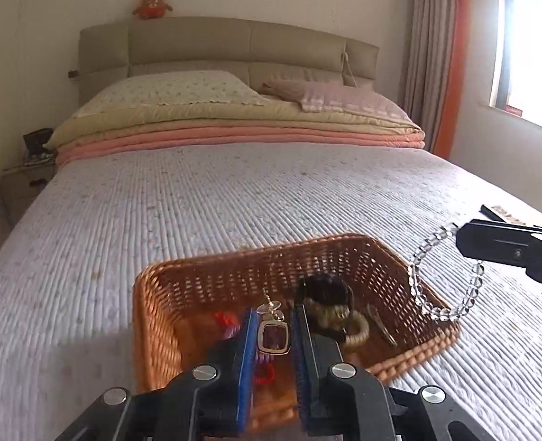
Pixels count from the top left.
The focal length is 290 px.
Prompt: how far away is the spot at [442, 178] from the camera in this shot
Options: 0.692 m | 1.961 m | 1.385 m | 0.979 m
Response: 0.979 m

Prompt: Depth of the spot at [436, 52] minus depth of the spot at [123, 283]?
Options: 1.308 m | 1.924 m | 2.829 m
Response: 1.308 m

Prompt: Say which is more distant from the camera: the spot at [134, 387] or the spot at [257, 411].
Options: the spot at [257, 411] | the spot at [134, 387]
Response: the spot at [134, 387]

Prompt: need distance the spot at [340, 179] to the spot at [436, 52]
Options: 4.294 m | 1.770 m | 2.757 m
Response: 1.770 m

Prompt: Say the depth of the spot at [117, 77].
Options: 0.870 m | 1.264 m
Response: 1.264 m

Prompt: distance the spot at [123, 283] and the spot at [257, 411]
Options: 0.266 m | 0.459 m | 0.791 m | 1.365 m
Response: 0.266 m

Prompt: how far away is the spot at [340, 179] from the camera in this shot
Options: 0.484 m | 0.786 m
Response: 0.786 m

